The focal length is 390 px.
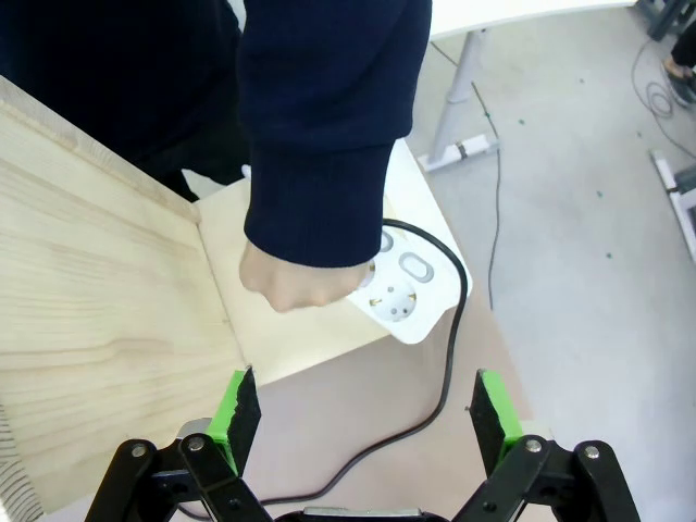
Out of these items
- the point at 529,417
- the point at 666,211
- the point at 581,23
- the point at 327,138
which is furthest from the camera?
the point at 581,23

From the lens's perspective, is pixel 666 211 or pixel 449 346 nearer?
pixel 449 346

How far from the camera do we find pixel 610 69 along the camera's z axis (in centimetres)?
143.1

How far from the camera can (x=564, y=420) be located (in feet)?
4.01

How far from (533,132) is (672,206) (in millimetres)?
755

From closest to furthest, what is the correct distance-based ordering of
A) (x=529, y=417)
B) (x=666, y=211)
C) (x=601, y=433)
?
(x=529, y=417) → (x=601, y=433) → (x=666, y=211)

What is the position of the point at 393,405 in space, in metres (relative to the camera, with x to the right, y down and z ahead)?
(0.047, 0.142, 0.397)

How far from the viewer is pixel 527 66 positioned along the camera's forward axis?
1441mm

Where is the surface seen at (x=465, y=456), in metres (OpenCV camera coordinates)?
(0.128, 0.203, 0.383)

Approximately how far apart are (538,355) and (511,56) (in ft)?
4.13

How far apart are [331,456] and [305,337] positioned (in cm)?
14.4

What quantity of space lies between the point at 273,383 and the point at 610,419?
4.674ft

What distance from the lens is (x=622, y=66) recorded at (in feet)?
4.70

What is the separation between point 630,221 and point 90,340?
1733 mm

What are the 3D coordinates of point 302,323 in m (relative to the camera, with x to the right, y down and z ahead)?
(-0.043, 0.050, 0.362)

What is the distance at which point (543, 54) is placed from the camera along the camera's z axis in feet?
4.76

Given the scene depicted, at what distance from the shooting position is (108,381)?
0.526 feet

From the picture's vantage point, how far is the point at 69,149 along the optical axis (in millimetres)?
185

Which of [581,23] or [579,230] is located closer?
[579,230]

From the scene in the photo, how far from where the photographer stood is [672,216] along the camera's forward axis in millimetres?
1303

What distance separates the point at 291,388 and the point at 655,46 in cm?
248.2

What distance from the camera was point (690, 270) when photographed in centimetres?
126.3

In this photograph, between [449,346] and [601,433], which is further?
[601,433]
